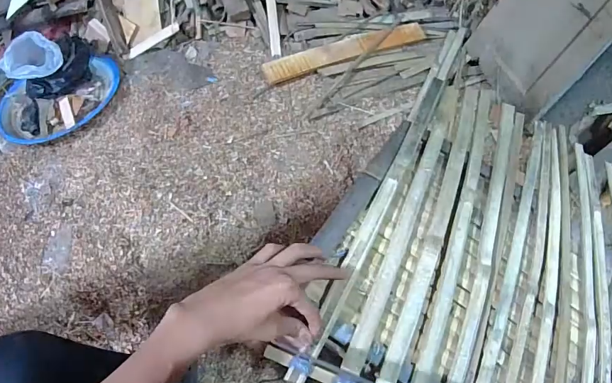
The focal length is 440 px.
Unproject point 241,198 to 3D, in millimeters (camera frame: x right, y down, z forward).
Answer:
(-139, 14, 951)

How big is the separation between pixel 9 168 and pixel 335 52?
958 mm

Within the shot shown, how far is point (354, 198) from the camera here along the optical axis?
0.560 metres

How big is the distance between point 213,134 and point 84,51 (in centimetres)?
50.4

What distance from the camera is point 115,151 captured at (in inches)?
41.94

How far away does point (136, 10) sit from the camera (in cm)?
120.2

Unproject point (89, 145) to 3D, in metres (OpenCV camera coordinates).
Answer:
(-0.574, -0.145, 1.072)

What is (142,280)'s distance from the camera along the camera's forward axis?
0.857 metres

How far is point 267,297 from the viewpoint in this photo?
40.0 cm

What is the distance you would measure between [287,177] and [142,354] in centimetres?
68.3

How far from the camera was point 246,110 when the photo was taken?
43.70 inches

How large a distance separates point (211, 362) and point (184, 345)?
0.473 meters

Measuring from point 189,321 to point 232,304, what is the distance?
1.69 inches

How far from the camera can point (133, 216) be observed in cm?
94.1

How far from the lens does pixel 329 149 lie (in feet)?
3.340

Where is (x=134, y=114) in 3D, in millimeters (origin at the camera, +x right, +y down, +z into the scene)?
(-463, -225, 1127)

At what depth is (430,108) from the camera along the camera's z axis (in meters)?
0.648
